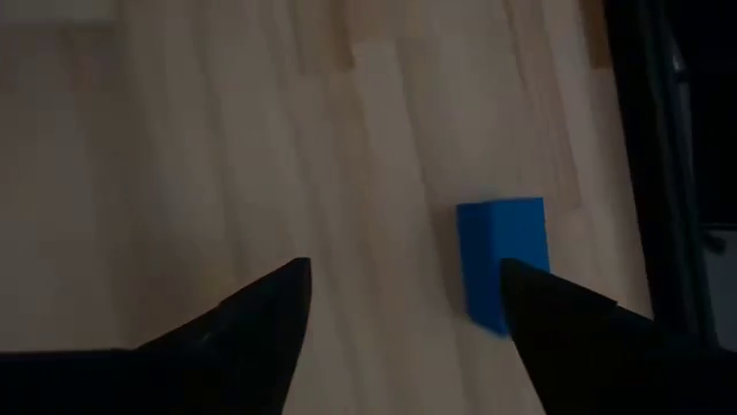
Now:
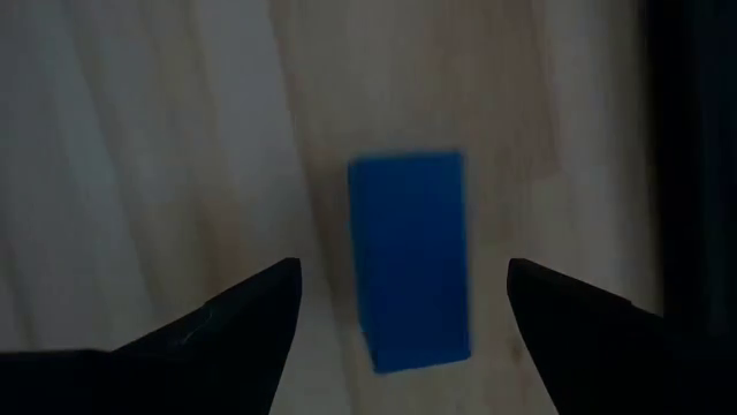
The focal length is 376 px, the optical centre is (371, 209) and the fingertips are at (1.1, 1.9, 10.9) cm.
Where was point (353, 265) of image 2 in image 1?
[460, 274]
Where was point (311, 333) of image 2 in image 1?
[430, 321]
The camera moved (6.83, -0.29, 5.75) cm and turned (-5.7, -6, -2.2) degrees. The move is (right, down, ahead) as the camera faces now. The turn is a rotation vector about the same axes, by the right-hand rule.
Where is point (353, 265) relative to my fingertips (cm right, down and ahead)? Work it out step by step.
In image 1: (460, 274)
Lens distortion: small
Corrected for the turn = (460, 274) rotated by (5.7, 6, 2.2) degrees = (499, 242)
Shift in x = 499 - 353 = 146 px
Pixels from centre = 499 - 371 = 128 px
Depth = (focal length · move right - pixels from centre · move ahead) / shift = (376 · 6.83 - 128 · 5.75) / 146 = (2568.08 - 736) / 146 = 1832.08 / 146 = 12.5 cm
Right of the camera = (x - centre x) · depth / focal length = (353 - 371) · 12.5 / 376 = -0.6 cm
Down from the camera = (y - centre y) · depth / focal length = (265 - 209) · 12.5 / 376 = 1.9 cm
From the fingertips = (right, down, depth) - fingertips = (-0.6, 1.9, 12.5) - (1.1, 1.9, 10.9) = (-1.7, 0.0, 1.6) cm
Would closing now pinch that exact spot? maybe
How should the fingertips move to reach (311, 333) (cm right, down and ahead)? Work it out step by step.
In image 1: (430, 321)
Lens distortion: small
Corrected for the turn = (430, 321) rotated by (5.7, 6, 2.2) degrees = (466, 286)
Shift in x = 466 - 311 = 155 px
Pixels from centre = 466 - 371 = 95 px
Depth = (focal length · move right - pixels from centre · move ahead) / shift = (376 · 6.83 - 95 · 5.75) / 155 = (2568.08 - 546.25) / 155 = 2021.83 / 155 = 13.0 cm
Right of the camera = (x - centre x) · depth / focal length = (311 - 371) · 13.0 / 376 = -2.1 cm
Down from the camera = (y - centre y) · depth / focal length = (333 - 209) · 13.0 / 376 = 4.3 cm
From the fingertips = (right, down, depth) - fingertips = (-2.1, 4.3, 13.0) - (1.1, 1.9, 10.9) = (-3.2, 2.4, 2.1) cm
Would closing now pinch that exact spot? no
